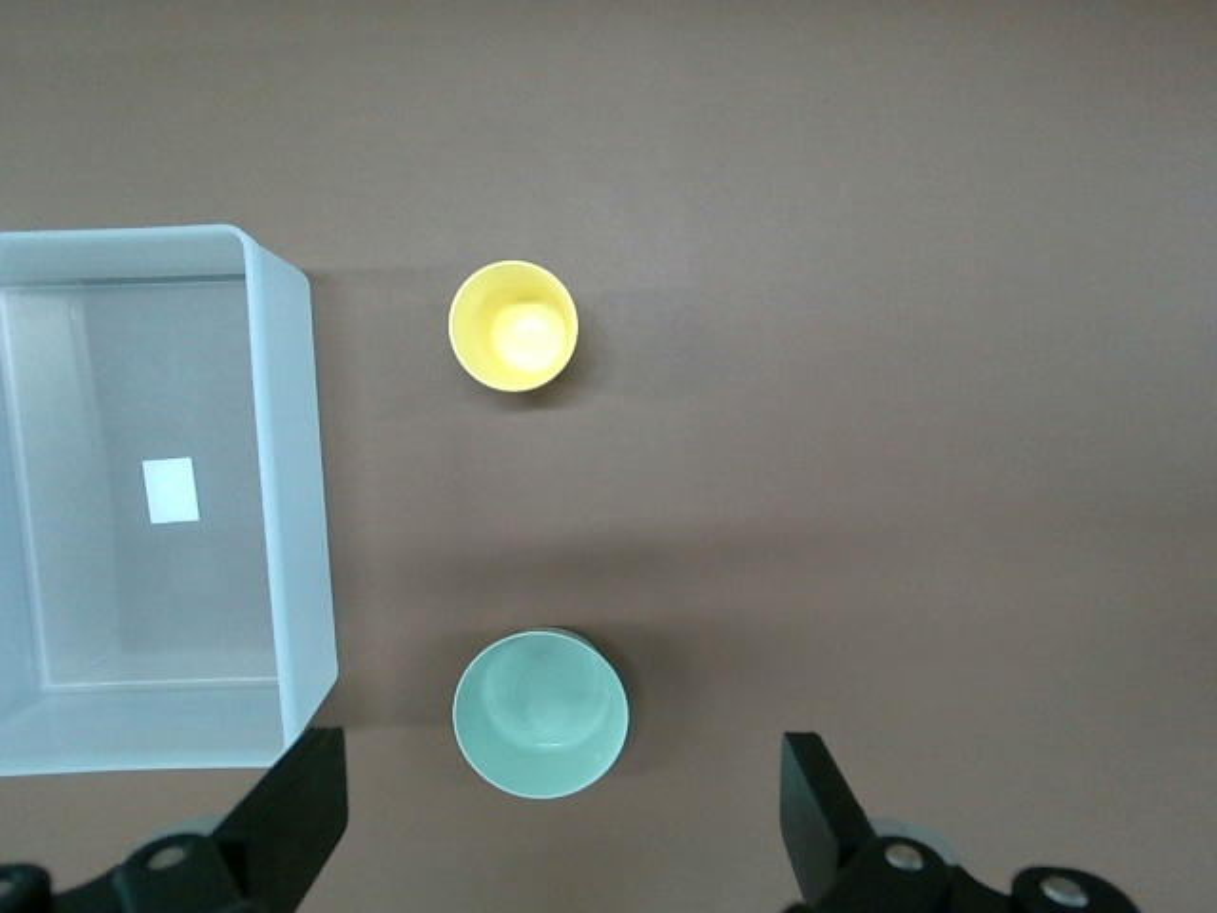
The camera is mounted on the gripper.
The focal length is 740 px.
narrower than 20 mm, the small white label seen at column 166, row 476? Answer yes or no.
no
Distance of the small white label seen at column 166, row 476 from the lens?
about 524 mm
